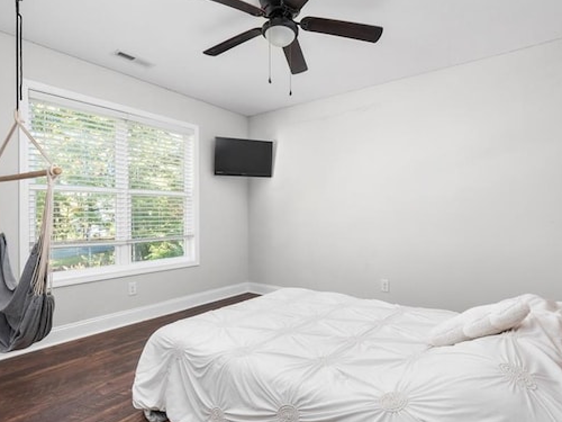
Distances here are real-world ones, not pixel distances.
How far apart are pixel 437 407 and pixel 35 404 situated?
7.51 feet

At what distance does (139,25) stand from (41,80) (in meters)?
1.08

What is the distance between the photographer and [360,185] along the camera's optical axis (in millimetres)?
3862

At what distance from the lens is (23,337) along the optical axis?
2.05m

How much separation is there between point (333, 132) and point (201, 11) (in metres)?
2.12

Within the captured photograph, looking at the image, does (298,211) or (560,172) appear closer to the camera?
(560,172)

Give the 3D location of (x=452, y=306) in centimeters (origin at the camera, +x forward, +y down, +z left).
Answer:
(324, 96, -172)

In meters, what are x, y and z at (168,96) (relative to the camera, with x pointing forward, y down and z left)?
(3.90, -1.35, 1.33)

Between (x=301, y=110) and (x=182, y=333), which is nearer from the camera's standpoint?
(x=182, y=333)

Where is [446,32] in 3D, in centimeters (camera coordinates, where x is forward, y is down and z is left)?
(266, -145, -135)

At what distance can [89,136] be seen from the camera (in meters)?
3.28

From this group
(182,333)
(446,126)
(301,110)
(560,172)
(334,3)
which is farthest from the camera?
(301,110)

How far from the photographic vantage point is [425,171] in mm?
3416

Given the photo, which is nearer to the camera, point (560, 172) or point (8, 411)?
point (8, 411)

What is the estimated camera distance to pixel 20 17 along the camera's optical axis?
96.7 inches

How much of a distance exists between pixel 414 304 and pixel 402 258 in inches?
19.5

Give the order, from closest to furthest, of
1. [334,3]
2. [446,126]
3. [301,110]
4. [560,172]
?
[334,3] → [560,172] → [446,126] → [301,110]

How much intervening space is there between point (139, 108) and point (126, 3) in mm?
1400

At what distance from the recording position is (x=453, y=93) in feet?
10.7

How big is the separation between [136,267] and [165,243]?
1.52 ft

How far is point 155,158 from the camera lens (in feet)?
12.7

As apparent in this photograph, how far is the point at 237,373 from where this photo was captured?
4.82 ft

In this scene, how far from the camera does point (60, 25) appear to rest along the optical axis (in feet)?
8.52
